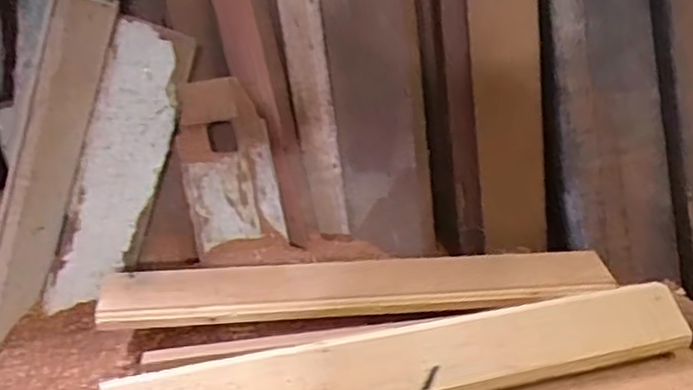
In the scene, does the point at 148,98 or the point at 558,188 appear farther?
the point at 558,188

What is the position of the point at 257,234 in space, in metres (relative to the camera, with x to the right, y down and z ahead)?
(-0.131, 0.058, 0.995)

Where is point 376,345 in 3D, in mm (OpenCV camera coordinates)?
(34, 165, 747)

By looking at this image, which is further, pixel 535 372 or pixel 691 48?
pixel 691 48

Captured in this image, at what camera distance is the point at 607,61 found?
3.317ft

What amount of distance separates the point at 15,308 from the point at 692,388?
2.846ft

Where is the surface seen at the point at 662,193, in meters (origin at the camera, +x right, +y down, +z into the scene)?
(0.483, -0.002, 1.037)

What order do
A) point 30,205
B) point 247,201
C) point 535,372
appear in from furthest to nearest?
point 247,201, point 30,205, point 535,372

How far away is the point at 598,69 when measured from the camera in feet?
3.30

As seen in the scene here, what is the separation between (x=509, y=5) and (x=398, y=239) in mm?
406

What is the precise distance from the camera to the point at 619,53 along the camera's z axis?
3.317 ft

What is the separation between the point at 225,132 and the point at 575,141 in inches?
20.40

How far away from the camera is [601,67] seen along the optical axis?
100.9 cm

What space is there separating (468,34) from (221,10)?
0.39 meters

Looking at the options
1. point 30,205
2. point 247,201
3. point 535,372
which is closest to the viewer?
point 535,372

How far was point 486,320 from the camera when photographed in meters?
0.79

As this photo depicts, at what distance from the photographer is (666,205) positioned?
104.0 centimetres

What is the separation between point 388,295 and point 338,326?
80mm

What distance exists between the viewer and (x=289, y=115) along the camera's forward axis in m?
1.01

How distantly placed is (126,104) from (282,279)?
1.044 feet

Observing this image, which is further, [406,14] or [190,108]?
[406,14]

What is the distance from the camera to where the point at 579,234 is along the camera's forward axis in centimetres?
107.5

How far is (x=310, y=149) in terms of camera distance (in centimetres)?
103.4
